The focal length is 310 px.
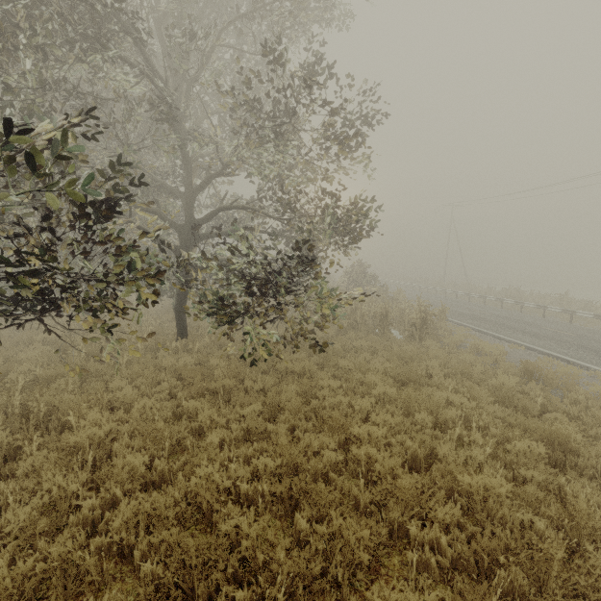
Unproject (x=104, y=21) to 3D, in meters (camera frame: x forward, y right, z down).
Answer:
(6.56, -4.19, -5.95)

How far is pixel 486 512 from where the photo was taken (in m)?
4.25

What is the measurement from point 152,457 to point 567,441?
7.25m

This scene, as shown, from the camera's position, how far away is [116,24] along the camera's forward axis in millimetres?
6771

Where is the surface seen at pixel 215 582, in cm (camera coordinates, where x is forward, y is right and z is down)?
(311, -86, 285)

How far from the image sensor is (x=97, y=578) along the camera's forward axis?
319cm

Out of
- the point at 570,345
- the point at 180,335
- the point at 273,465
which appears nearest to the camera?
the point at 273,465

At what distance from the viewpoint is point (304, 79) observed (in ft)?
20.0

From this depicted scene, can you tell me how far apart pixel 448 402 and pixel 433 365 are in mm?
2125

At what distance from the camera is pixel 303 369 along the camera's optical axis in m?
8.88

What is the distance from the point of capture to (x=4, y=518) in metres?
3.92

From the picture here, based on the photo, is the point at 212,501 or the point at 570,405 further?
the point at 570,405

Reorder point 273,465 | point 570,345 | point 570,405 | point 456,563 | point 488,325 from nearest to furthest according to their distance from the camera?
point 456,563 < point 273,465 < point 570,405 < point 570,345 < point 488,325

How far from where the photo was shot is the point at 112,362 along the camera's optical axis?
8.99 metres

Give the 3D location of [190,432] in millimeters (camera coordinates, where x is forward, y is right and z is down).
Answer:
(5991, -2136, 2568)

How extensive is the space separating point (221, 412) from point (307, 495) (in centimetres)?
311

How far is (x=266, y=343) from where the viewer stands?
6578 mm

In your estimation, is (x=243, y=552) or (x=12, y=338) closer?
(x=243, y=552)

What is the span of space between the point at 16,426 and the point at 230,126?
1238cm

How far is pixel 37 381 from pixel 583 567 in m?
11.3

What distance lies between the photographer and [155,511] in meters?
3.83
